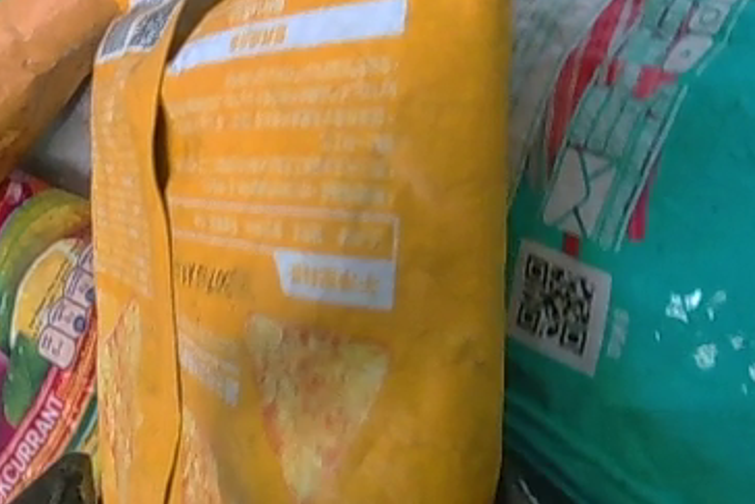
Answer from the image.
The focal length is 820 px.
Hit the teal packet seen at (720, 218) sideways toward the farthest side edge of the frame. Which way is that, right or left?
left
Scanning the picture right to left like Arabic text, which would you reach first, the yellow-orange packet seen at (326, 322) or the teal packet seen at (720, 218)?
the teal packet
